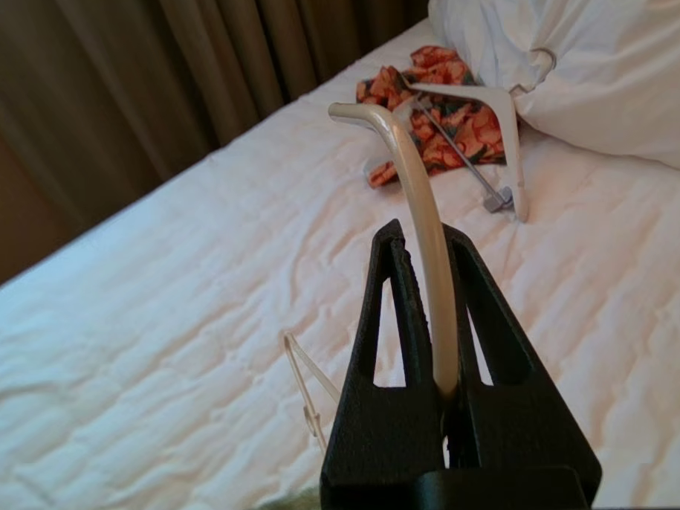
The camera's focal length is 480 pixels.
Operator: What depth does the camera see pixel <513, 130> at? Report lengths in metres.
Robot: 0.802 metres.
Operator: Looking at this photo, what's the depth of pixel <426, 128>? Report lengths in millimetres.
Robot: 921 millimetres.
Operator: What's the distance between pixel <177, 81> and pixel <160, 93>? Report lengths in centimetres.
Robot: 7.4 centimetres.
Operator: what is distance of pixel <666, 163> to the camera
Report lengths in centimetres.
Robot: 75.8 centimetres.
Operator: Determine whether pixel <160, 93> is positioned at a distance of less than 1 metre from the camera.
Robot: No.
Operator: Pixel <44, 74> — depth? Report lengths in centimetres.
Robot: 143.1 centimetres.
